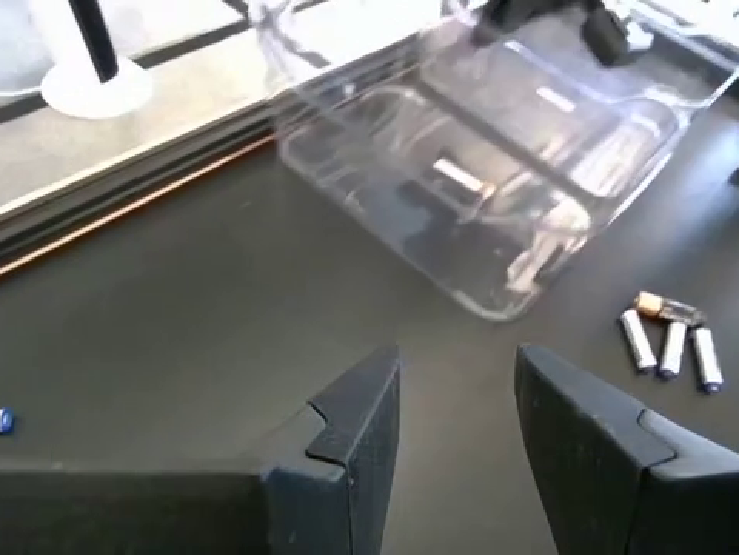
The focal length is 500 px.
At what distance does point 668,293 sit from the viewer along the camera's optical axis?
356 mm

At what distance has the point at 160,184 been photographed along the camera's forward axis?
36.0 cm

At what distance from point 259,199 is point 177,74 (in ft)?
5.559

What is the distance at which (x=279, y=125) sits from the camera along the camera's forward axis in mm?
405

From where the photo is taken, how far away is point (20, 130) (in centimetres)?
157.4

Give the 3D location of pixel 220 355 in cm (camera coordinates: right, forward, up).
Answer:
(-8.6, 29.8, -4.5)

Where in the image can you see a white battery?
(464, 176)

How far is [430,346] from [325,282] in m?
0.080

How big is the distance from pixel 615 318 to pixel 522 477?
0.139 meters

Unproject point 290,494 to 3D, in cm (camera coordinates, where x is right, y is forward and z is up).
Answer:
(-0.6, 3.9, -1.7)

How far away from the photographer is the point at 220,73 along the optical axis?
6.069ft

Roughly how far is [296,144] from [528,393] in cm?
34.6

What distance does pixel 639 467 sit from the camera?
0.184 ft

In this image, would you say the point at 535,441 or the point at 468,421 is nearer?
the point at 535,441

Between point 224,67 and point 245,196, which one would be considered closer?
point 245,196

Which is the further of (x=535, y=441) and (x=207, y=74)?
(x=207, y=74)

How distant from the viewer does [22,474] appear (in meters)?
0.037

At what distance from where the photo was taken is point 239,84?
5.986 ft
